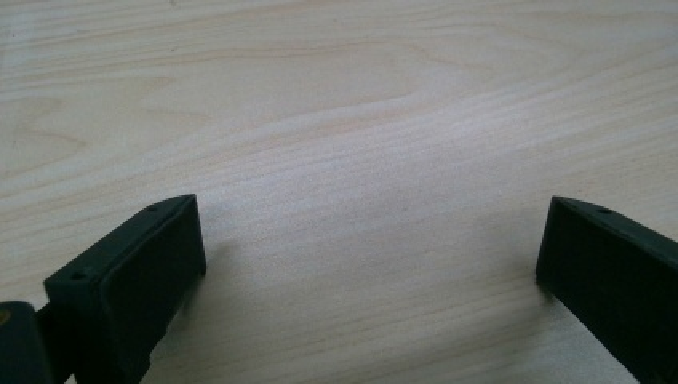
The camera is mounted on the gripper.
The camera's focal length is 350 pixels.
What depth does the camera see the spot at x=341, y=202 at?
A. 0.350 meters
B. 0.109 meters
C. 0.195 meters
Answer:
B. 0.109 meters
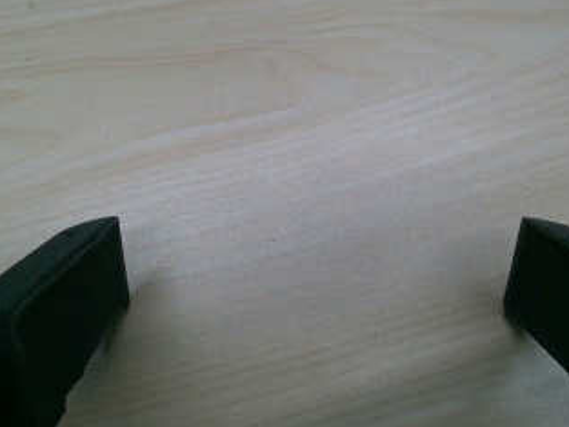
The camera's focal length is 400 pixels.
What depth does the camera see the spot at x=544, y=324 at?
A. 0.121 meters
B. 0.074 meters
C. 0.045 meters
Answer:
B. 0.074 meters
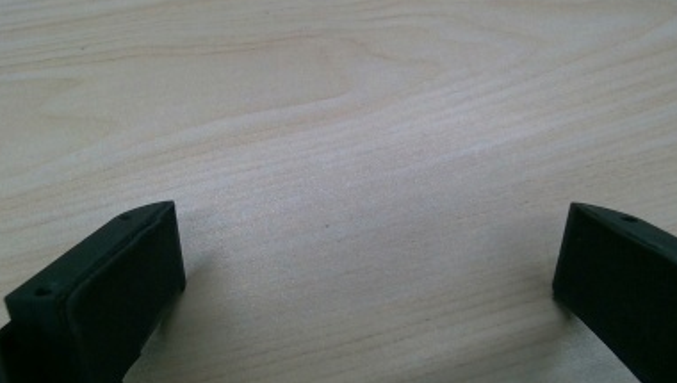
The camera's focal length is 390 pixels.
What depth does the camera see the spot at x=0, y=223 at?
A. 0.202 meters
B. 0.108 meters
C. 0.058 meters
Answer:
B. 0.108 meters
